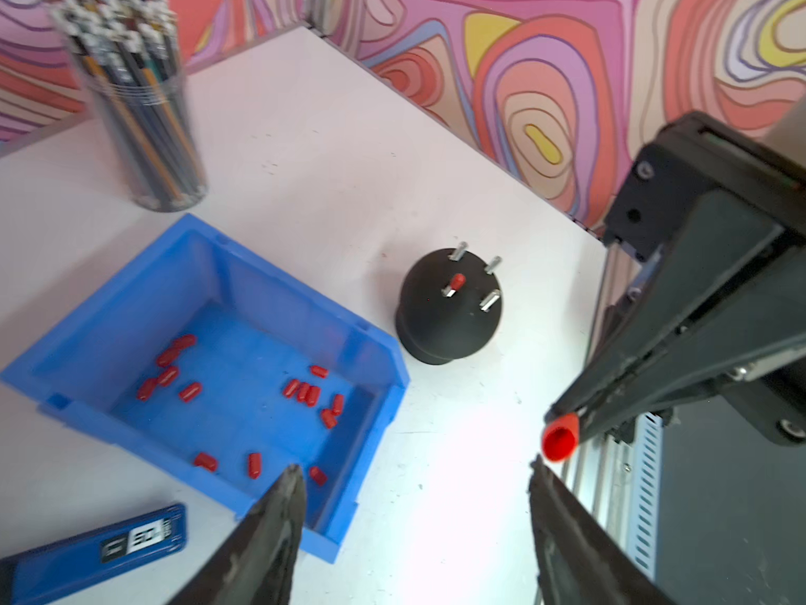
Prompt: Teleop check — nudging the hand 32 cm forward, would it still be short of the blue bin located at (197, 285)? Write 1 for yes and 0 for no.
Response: 0

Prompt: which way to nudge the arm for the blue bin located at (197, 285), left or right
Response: From what I can see, left.

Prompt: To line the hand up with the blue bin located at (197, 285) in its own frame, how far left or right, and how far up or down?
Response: Move the gripper 21.1 cm left and 6.6 cm down.

